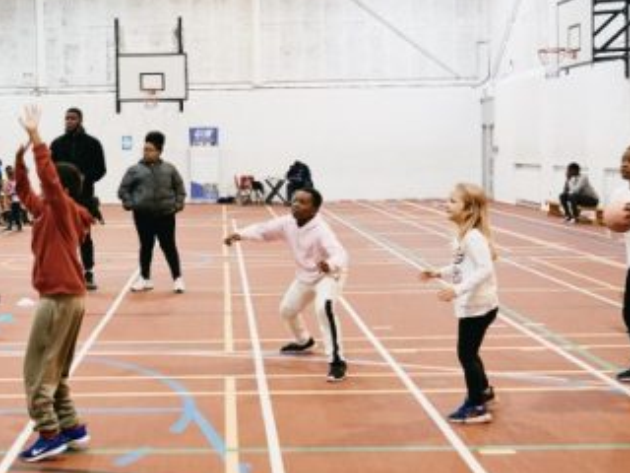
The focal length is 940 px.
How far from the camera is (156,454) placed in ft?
18.2

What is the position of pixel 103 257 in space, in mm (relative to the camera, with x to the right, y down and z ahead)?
(-3600, 353, 15792)

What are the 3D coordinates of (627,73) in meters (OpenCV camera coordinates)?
(6.57, -3.44, 20.32)

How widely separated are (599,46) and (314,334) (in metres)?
14.6

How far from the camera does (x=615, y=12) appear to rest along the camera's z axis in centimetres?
1917

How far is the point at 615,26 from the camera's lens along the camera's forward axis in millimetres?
21143

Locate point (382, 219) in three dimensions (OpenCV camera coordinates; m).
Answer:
(1.70, -0.43, 23.91)

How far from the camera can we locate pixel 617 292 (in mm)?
11767

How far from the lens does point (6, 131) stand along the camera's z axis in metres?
30.2

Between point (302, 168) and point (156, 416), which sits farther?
point (302, 168)

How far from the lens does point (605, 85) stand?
21790 millimetres

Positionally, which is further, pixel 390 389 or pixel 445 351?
pixel 445 351

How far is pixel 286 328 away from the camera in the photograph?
948 cm

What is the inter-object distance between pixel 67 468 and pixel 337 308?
5.60 m

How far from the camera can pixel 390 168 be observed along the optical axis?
31788 millimetres

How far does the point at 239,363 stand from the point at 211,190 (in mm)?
23438

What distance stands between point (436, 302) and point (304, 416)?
16.7ft

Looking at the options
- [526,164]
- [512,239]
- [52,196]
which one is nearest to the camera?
[52,196]

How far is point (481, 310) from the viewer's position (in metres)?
6.14

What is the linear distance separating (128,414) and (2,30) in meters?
26.6

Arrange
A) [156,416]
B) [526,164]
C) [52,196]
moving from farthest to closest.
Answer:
[526,164], [156,416], [52,196]

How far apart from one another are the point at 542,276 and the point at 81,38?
70.1ft

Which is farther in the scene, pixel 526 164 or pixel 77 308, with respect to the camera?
pixel 526 164
